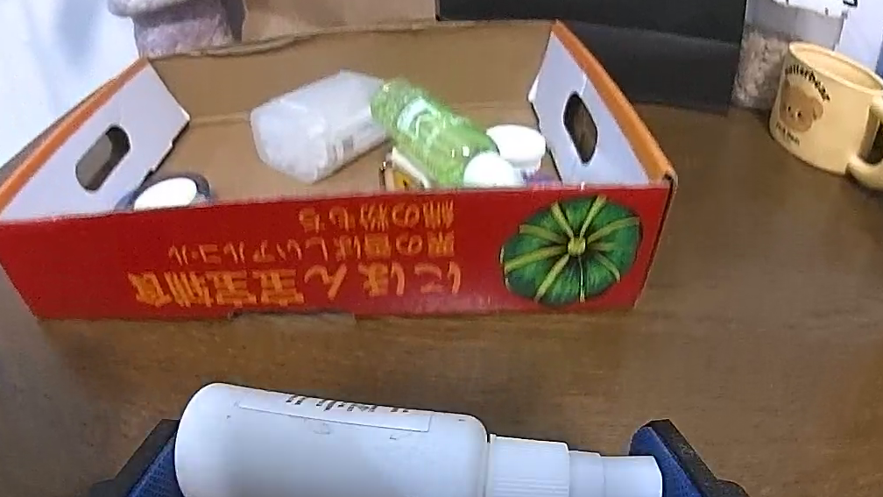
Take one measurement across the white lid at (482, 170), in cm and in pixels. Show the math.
True size: about 2.3 cm
Edge pixels: (464, 170), (518, 170)
Size in pixels = 518 - 464 = 54 px
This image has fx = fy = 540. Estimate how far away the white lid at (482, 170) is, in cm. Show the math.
Distance from the camera = focal length * true size / size in pixels = 540 * 2.3 / 54 = 23.0 cm
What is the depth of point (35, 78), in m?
0.617
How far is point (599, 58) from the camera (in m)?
0.390
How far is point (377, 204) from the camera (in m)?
0.193
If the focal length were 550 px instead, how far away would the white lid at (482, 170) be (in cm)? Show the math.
Distance from the camera = focal length * true size / size in pixels = 550 * 2.3 / 54 = 23.4 cm
